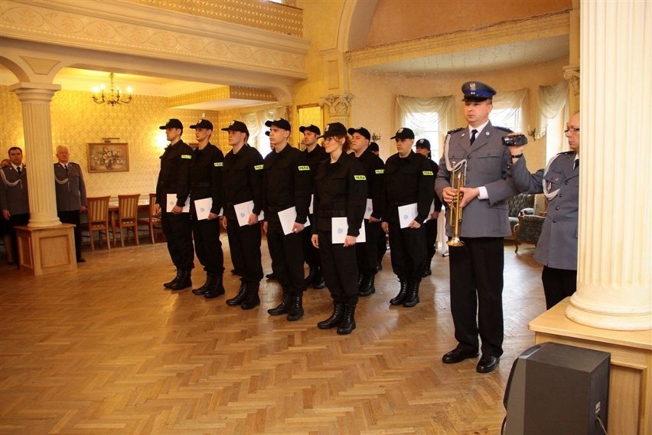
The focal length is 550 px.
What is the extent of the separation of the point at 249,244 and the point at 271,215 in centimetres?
51

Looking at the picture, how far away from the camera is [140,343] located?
177 inches

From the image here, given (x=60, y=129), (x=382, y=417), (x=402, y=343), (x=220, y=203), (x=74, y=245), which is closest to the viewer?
(x=382, y=417)

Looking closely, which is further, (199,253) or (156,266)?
(156,266)

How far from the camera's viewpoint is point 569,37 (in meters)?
7.63

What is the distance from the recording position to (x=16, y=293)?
648 centimetres

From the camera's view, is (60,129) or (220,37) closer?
(220,37)

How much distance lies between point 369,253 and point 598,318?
378 cm

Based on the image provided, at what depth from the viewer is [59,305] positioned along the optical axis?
19.2 ft

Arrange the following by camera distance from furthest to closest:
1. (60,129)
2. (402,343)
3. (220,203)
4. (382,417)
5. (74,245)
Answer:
(60,129) > (74,245) > (220,203) > (402,343) > (382,417)

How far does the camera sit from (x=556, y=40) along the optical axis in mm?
8086

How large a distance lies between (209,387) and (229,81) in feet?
23.6

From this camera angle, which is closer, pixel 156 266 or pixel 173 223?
pixel 173 223

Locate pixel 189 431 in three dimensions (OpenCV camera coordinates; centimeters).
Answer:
(-75, 118, 301)

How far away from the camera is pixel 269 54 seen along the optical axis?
32.9ft

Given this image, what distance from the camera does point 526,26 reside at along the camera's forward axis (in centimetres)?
801

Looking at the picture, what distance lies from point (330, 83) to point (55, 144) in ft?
19.0

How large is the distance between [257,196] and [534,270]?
4.09m

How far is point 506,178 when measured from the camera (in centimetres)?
344

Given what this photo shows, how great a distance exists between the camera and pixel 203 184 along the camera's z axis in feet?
18.8

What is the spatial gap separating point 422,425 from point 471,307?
1046 millimetres

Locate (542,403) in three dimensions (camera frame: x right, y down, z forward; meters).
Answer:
(0.80, 0.69, 2.02)

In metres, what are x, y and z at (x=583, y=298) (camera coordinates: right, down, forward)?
(1.10, 0.34, 2.32)
